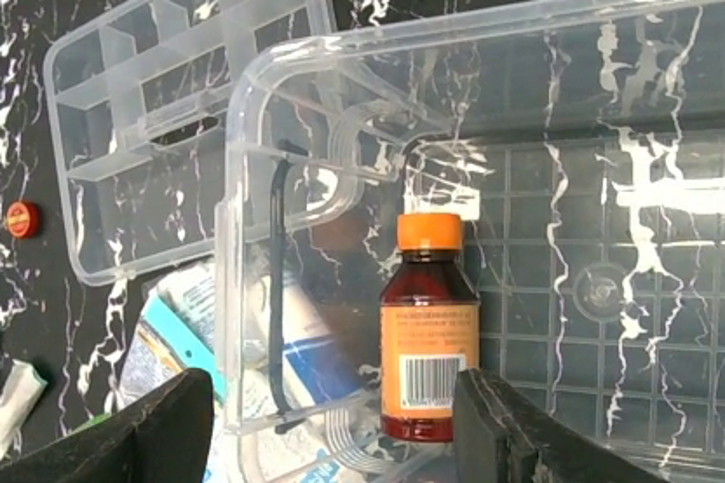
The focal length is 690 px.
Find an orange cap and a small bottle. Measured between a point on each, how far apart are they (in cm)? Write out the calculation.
Orange cap: pixel (420, 229), depth: about 29.5 cm
Small bottle: pixel (431, 306), depth: about 28.9 cm
Offset in the image plane: about 3.3 cm
Depth offset = 29.5 - 28.9 = 0.6 cm
Distance = sqrt(offset in the image plane^2 + depth offset^2) = sqrt(3.3^2 + 0.6^2) = 3.4 cm
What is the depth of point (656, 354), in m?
0.287
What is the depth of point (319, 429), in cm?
28.5
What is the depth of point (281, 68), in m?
0.228
